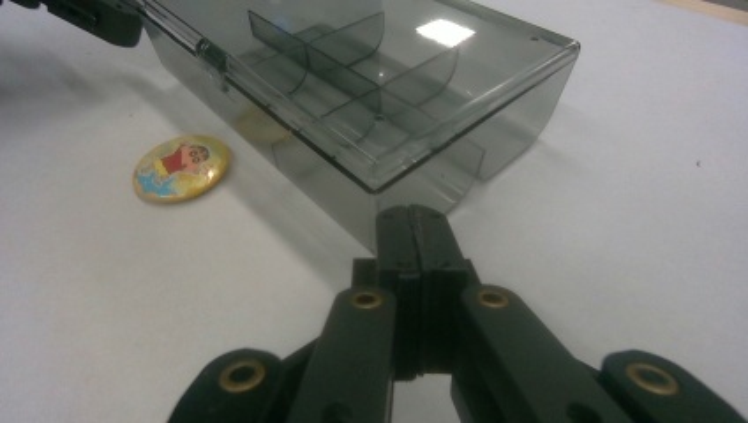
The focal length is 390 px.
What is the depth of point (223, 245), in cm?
15.7
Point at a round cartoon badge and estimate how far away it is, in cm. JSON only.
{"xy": [180, 170], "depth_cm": 17.4}
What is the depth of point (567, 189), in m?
0.177
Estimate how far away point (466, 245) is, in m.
0.157
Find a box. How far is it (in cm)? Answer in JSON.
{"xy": [406, 89], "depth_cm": 19.6}
